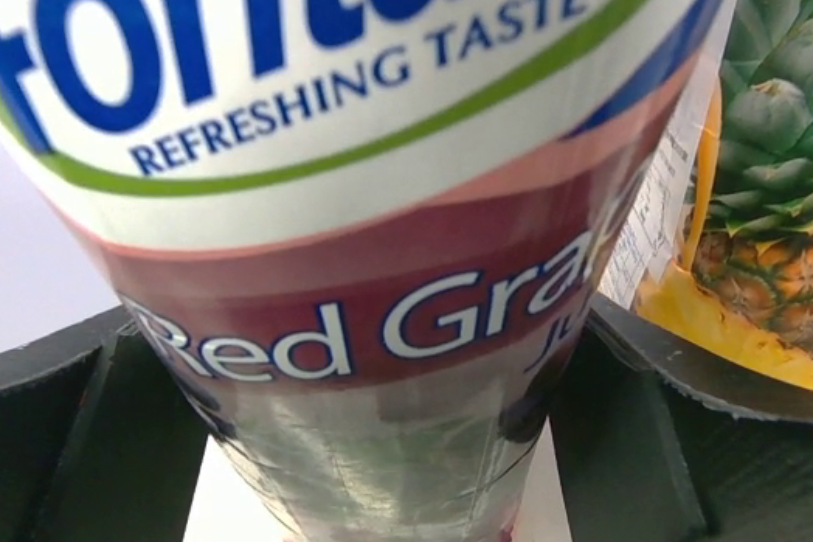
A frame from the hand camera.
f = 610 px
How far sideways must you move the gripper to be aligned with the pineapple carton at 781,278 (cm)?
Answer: right by 8.2 cm
